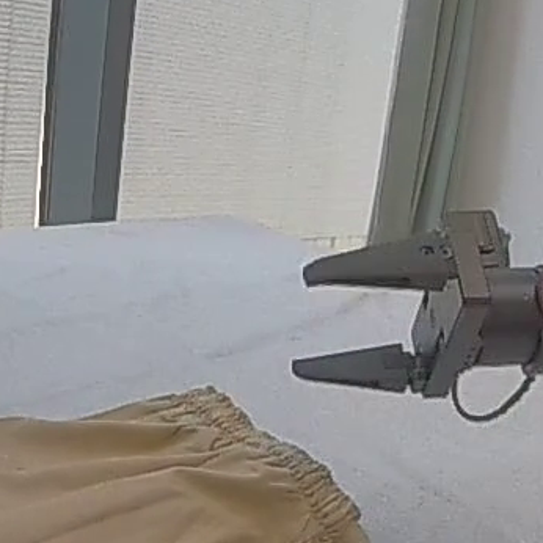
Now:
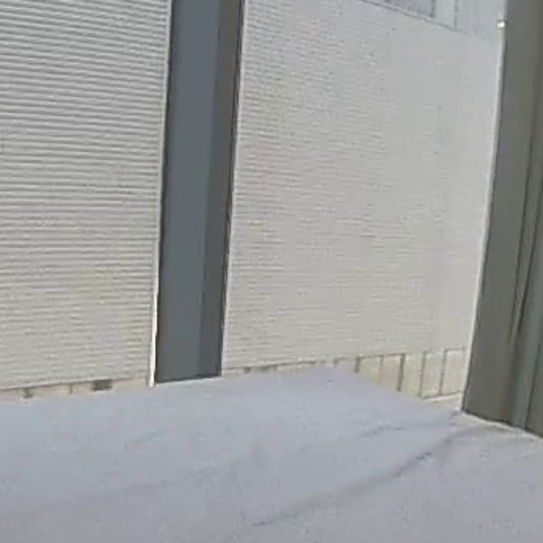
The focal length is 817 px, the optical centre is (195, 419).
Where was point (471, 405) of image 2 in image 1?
hidden
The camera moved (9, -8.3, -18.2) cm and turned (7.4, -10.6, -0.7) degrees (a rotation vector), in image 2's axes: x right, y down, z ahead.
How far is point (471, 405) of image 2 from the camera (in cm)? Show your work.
Same point in image 1: hidden, so can't triangulate
Depth by eye ≈ 223.6 cm
